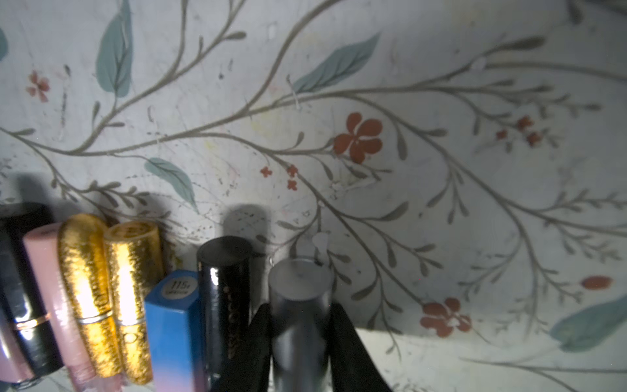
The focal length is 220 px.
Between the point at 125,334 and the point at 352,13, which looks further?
the point at 125,334

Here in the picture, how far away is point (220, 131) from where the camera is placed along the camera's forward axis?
0.08 meters

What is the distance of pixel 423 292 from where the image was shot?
0.285 feet

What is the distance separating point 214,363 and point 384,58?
4.70 inches

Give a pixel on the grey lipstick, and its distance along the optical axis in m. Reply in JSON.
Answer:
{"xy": [300, 291], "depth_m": 0.072}

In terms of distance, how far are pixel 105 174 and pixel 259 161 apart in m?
0.07

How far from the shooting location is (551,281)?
3.09 inches

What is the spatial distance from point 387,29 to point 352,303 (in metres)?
0.09

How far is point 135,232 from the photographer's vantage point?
0.09 metres

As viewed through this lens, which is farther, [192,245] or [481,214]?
[192,245]

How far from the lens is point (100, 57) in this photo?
8.0 cm

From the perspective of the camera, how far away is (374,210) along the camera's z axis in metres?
0.08

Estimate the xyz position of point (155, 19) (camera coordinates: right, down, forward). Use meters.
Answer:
(-0.050, -0.054, 0.074)

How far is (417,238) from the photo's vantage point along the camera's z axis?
0.267 feet

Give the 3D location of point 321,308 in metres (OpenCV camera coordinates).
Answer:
(0.006, 0.036, 0.073)

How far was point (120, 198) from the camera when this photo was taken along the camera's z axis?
0.315 feet
